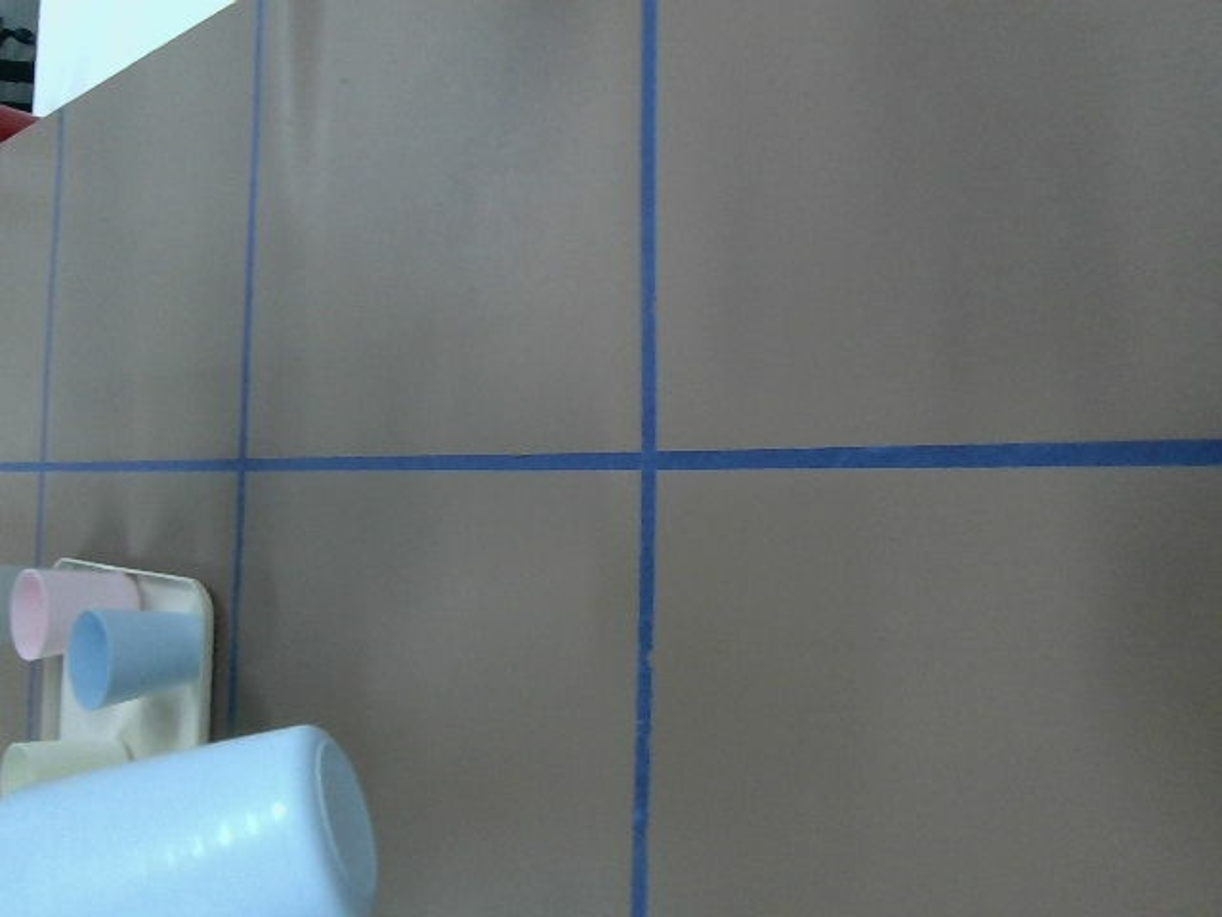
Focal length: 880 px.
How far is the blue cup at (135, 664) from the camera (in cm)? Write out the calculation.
Physical size ≈ 6.5 cm
Edge pixels: (135, 612), (135, 698)
Size in the image = 698 − 612 = 86 px
Distance from the camera = focal length × physical size / size in the image = 880 × 6.5 / 86 = 66.5 cm
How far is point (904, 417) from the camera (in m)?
0.388
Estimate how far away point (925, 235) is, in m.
0.387
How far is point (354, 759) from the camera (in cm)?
60.3
